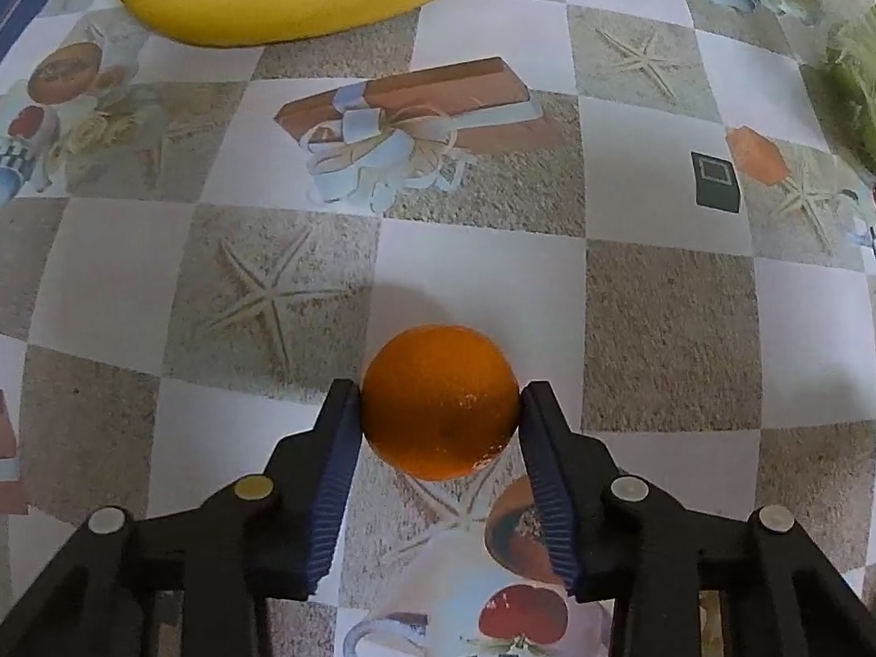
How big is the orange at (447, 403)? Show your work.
Real size ≈ 3.7 cm
Endpoints: (361, 403), (518, 403)
Size in pixels = 518 - 361 = 157 px
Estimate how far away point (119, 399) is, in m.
0.14
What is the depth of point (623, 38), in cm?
19.9
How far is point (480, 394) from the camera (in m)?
0.11
